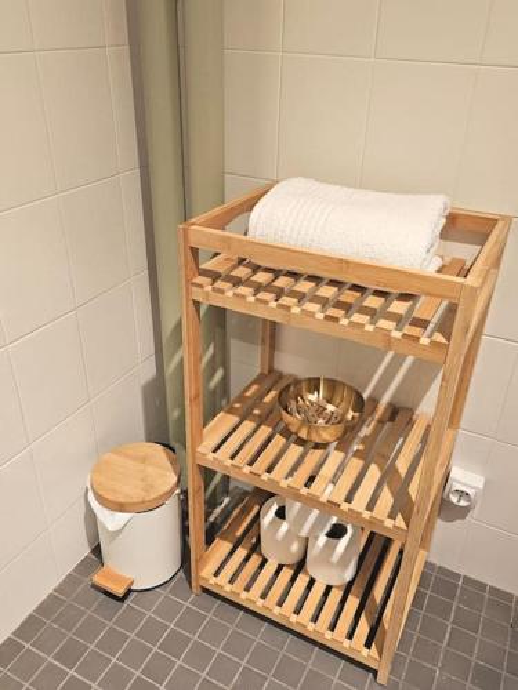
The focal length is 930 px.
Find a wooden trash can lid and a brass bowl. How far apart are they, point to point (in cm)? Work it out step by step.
Wooden trash can lid: pixel (136, 478), depth ≈ 182.8 cm
Brass bowl: pixel (330, 398), depth ≈ 182.7 cm
Difference in the image plane ≈ 41.4 cm
Depth difference = 182.8 - 182.7 = 0.1 cm
Total distance = √(difference in the image plane² + depth difference²) = √(41.4² + 0.1²) = 41.4 cm
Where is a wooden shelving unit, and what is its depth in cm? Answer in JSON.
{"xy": [361, 458], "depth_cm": 169.3}
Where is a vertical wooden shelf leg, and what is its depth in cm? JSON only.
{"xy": [430, 472], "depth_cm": 148.2}
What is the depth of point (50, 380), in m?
1.705
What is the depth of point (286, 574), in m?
1.857
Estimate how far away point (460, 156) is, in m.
1.560
